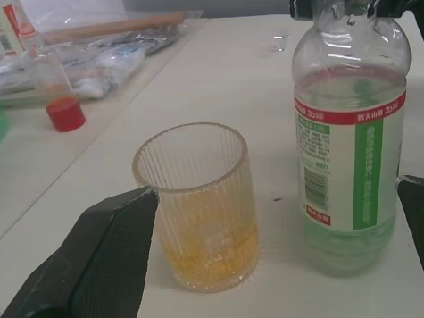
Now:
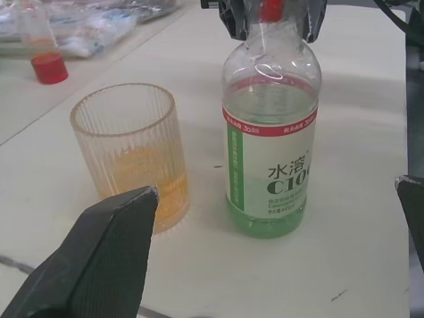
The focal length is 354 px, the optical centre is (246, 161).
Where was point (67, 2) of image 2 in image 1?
[66, 43]
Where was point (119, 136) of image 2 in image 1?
[197, 187]
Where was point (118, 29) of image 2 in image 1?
[130, 64]
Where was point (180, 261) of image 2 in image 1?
[270, 315]
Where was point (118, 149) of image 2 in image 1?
[196, 202]
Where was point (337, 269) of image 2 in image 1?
out of view
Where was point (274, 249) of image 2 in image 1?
[370, 287]
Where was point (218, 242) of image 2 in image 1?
[305, 287]
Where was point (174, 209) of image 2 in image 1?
[250, 256]
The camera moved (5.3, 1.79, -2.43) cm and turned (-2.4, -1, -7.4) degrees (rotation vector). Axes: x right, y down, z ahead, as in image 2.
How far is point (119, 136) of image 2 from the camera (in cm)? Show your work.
Same point in image 1: (197, 187)
Lens distortion: small
Corrected for the turn = (197, 187) rotated by (2.4, 1, 7.4) degrees = (201, 166)
Disparity in x = 201 - 119 = 82 px
Pixels from centre = 201 - 246 = -45 px
Depth = (focal length * move right - pixels from centre * move ahead) / disparity = (354 * 5.3 - (-45) * (-2.43)) / 82 = (1876.2 - 109.35) / 82 = 1766.85 / 82 = 21.5 cm
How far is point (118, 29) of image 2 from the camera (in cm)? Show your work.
Same point in image 1: (130, 64)
Lens distortion: small
Corrected for the turn = (130, 64) rotated by (2.4, 1, 7.4) degrees = (150, 35)
Disparity in x = 150 - 118 = 32 px
Pixels from centre = 150 - 246 = -96 px
Depth = (focal length * move right - pixels from centre * move ahead) / disparity = (354 * 5.3 - (-96) * (-2.43)) / 32 = (1876.2 - 233.28) / 32 = 1642.92 / 32 = 51.3 cm
